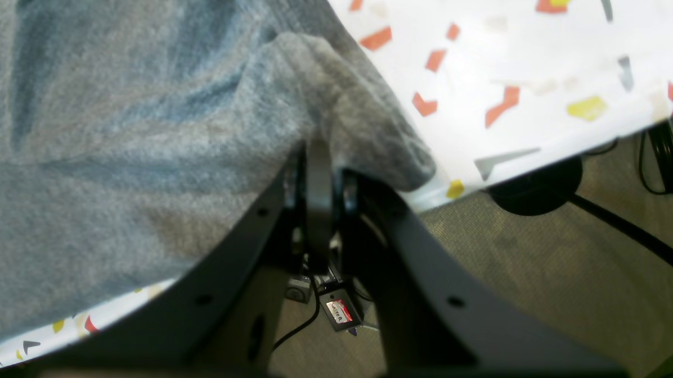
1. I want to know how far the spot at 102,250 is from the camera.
0.151m
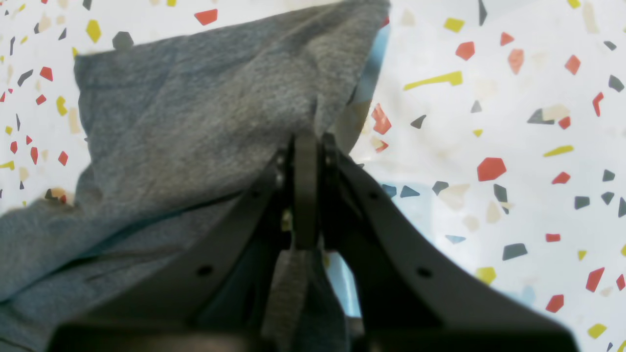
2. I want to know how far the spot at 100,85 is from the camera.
0.153m
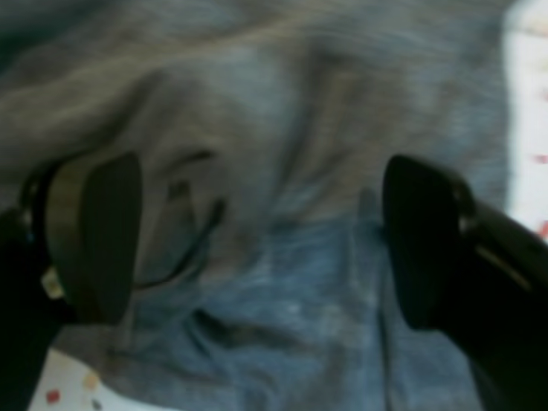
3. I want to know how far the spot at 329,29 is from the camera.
0.207m
